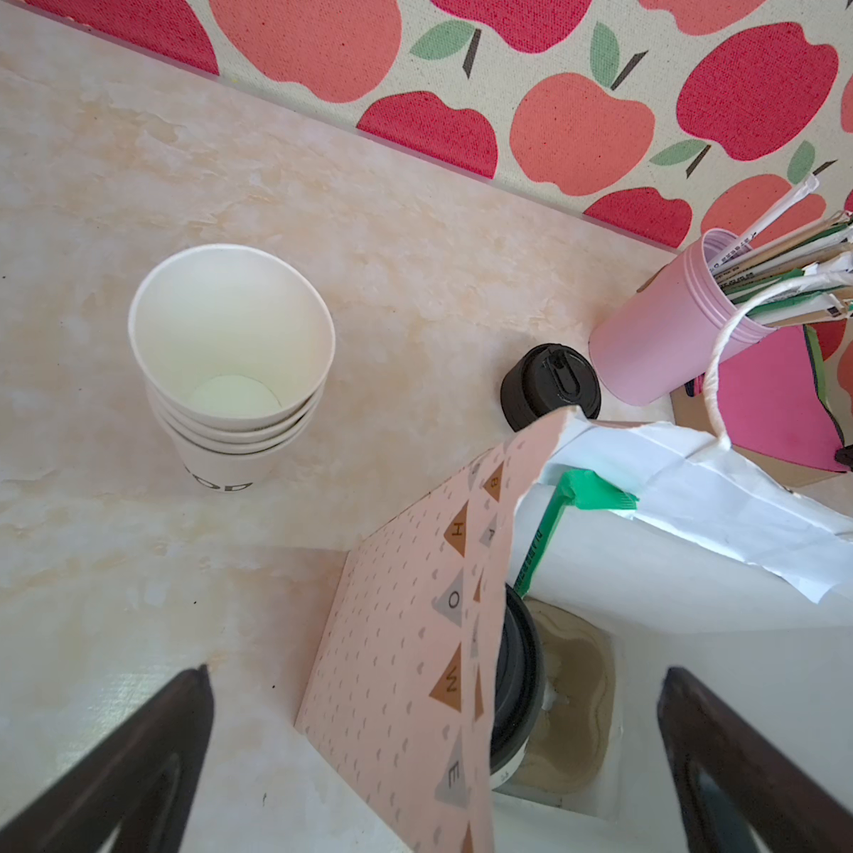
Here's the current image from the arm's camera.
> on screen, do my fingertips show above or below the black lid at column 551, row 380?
below
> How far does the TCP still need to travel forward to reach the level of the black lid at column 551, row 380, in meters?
0.341 m
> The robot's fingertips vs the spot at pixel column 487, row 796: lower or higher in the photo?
higher
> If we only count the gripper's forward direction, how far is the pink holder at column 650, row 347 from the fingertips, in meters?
0.387 m
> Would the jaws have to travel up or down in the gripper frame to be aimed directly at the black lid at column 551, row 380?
down
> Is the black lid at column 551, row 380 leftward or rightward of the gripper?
right
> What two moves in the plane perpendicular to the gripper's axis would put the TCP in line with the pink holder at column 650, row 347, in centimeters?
right by 21.3 cm, down by 6.7 cm
